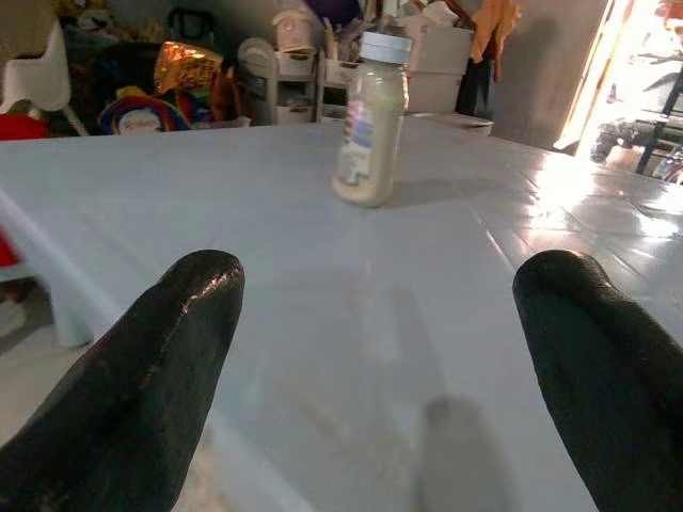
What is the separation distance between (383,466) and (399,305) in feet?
0.36

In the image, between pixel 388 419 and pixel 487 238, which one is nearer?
pixel 388 419

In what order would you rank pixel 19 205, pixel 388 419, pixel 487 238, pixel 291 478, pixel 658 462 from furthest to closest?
1. pixel 487 238
2. pixel 19 205
3. pixel 388 419
4. pixel 291 478
5. pixel 658 462

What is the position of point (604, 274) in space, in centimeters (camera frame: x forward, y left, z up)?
(8.6, -5.2, -0.5)

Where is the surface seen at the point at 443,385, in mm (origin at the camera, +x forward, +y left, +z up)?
(205, -49, -64)

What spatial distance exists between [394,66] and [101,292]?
0.828 ft

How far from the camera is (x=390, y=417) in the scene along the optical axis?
0.605 ft

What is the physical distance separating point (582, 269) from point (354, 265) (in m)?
0.21

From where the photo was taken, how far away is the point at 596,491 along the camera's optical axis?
75 millimetres

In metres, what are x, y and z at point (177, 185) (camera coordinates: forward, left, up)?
(0.382, 0.144, 0.058)

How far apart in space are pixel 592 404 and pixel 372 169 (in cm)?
30.6

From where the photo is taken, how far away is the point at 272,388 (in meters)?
0.19

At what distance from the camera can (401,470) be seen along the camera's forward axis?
0.533 feet

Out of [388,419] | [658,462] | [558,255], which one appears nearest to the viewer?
[658,462]

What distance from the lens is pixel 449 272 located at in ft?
1.00

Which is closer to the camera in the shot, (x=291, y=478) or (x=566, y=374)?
(x=566, y=374)

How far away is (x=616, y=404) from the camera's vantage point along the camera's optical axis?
6.8cm

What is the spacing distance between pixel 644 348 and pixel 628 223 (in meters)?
0.51

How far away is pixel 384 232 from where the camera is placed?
35.3 cm

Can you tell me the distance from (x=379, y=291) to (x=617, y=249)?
276 mm

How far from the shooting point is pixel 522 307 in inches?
3.91

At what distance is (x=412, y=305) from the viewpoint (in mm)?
261
